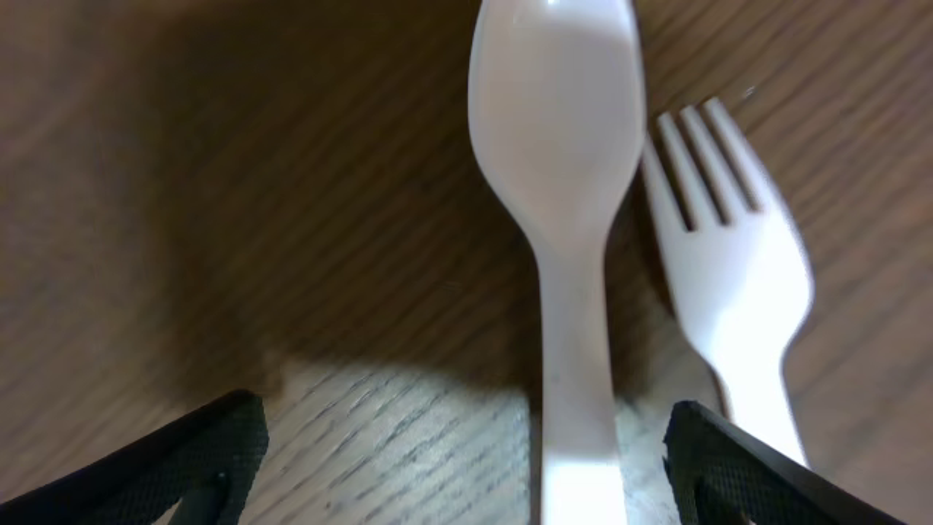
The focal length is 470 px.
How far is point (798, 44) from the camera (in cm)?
9.1
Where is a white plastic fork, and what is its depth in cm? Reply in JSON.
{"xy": [736, 267], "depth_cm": 9.4}
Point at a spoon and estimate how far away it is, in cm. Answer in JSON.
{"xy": [556, 60], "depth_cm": 8.6}
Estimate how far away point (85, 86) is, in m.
0.09
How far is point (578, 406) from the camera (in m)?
0.10
